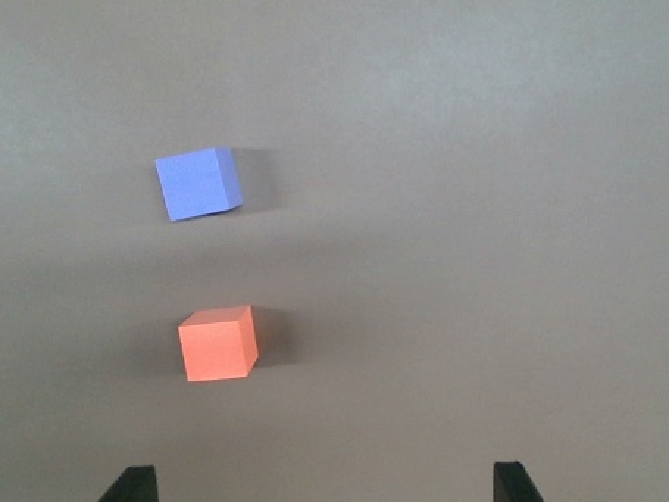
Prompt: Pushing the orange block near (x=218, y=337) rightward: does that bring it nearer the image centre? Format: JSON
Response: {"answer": "yes"}

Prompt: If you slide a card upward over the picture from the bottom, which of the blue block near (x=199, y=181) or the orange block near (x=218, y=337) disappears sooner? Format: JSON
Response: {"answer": "the orange block"}

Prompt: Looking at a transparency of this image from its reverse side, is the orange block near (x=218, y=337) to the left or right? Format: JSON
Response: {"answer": "right"}

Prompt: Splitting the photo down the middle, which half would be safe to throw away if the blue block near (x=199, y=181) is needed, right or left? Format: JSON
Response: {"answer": "right"}

